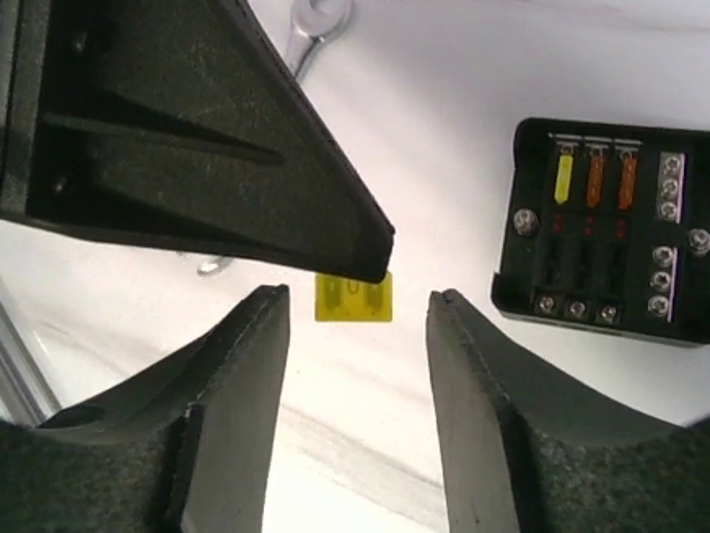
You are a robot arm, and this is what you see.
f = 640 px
Operator: sideways offset the wrench at column 311, row 25 vs gripper
[cm]
Robot: Around 2.7cm to the left.
Operator: how far is the yellow fuse at column 562, row 191 off the gripper centerline, left or right? [cm]
Robot: Something like 8.5cm to the right.
Operator: How far to go forward till I'm level with the wrench at column 311, row 25? [cm]
Robot: 23.0cm in the pointing direction.
Operator: Along the gripper's axis, how far is the yellow fuse at column 562, row 191 ahead of the jaws? [cm]
Robot: 9.7cm ahead.
